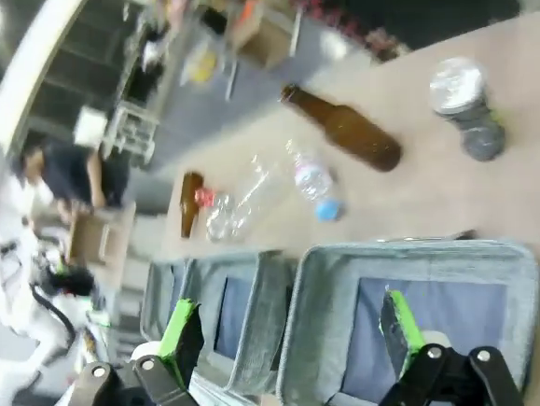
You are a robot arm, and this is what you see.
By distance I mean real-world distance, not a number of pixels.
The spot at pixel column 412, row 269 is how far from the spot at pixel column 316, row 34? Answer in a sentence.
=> The actual distance between the spot at pixel column 316, row 34 and the spot at pixel column 412, row 269 is close to 2.60 meters.
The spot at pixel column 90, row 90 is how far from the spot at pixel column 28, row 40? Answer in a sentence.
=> The actual distance between the spot at pixel column 28, row 40 and the spot at pixel column 90, row 90 is close to 1.41 meters.
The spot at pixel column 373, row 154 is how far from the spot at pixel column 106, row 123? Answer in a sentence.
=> The actual distance between the spot at pixel column 106, row 123 and the spot at pixel column 373, row 154 is close to 5.59 meters.
